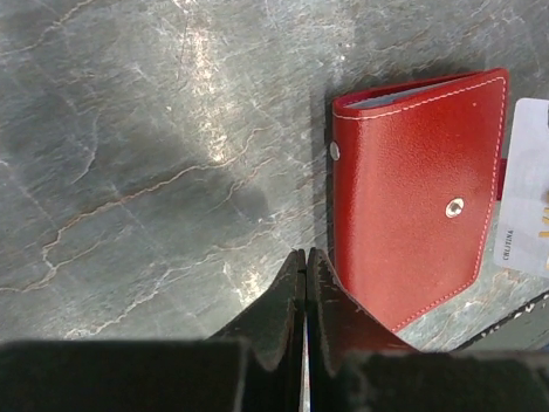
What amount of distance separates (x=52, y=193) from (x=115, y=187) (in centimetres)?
1.6

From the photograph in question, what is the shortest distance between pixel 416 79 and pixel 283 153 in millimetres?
58

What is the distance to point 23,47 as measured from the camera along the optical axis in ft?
0.358

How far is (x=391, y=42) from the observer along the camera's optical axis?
0.154 metres

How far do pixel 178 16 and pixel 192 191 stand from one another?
50 millimetres

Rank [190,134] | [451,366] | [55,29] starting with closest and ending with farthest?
[451,366], [55,29], [190,134]

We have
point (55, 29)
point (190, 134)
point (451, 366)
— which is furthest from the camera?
point (190, 134)

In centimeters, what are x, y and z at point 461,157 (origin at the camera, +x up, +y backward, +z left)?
(1.8, -16.8, -7.1)

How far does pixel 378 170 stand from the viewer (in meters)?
0.152

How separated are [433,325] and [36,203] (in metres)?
0.199

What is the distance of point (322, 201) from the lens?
6.65 inches

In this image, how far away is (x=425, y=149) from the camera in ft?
0.517

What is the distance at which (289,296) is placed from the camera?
0.102m

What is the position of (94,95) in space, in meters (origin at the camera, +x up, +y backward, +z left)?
(0.028, -0.120, 0.046)

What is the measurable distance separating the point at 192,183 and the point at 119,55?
4.2cm

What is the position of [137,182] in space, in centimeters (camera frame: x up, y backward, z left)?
(0.7, -13.4, 3.9)

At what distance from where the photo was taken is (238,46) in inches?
5.15

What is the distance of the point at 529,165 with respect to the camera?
0.581ft

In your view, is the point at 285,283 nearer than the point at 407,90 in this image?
Yes

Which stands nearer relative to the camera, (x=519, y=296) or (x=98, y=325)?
(x=98, y=325)

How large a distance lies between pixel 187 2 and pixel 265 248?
0.084m

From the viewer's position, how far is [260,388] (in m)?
0.045
